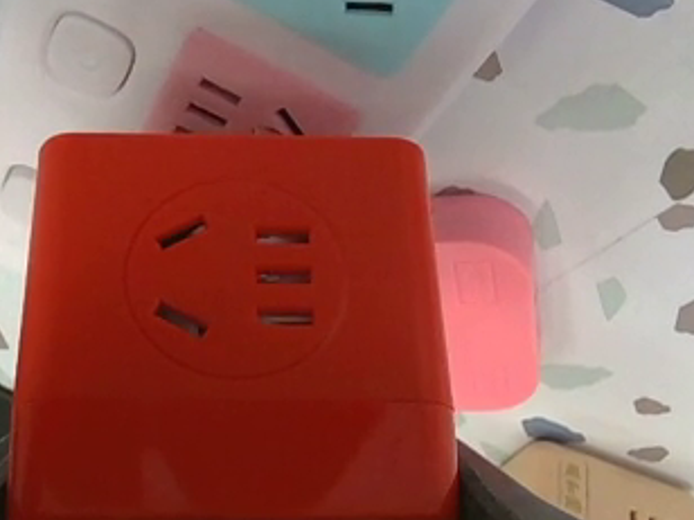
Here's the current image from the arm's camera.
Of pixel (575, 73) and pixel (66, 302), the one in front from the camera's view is pixel (66, 302).
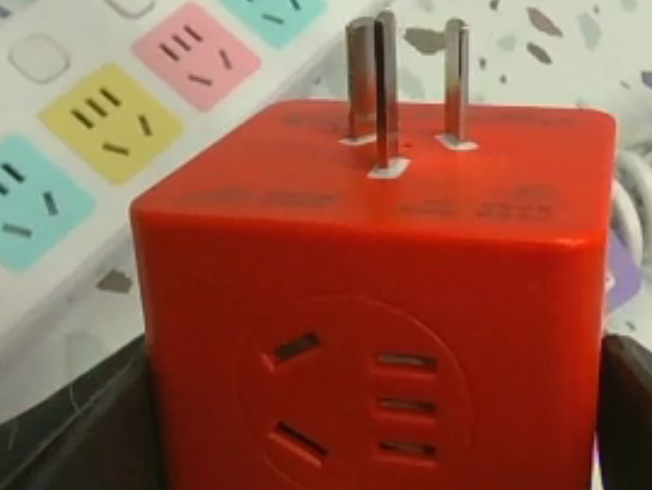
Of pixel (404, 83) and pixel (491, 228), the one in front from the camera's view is pixel (491, 228).
